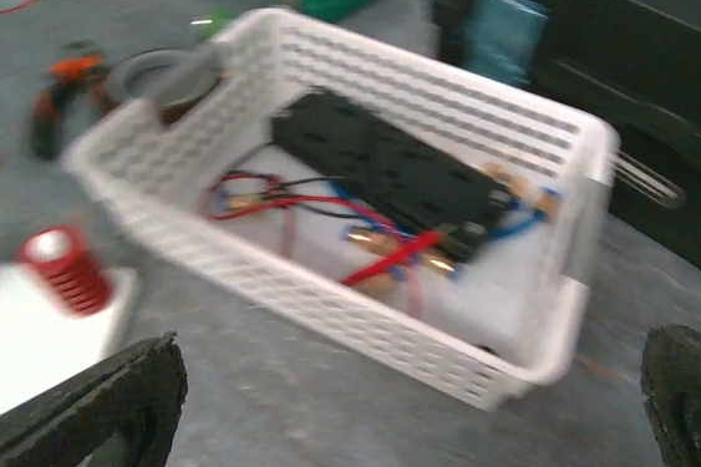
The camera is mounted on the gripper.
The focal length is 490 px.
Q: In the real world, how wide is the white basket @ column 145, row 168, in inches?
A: about 11.7 inches
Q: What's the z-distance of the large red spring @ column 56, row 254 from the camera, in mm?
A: about 258 millimetres
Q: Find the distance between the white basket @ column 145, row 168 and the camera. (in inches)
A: about 13.1 inches
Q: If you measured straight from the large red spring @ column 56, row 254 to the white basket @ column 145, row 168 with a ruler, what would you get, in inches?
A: about 3.5 inches
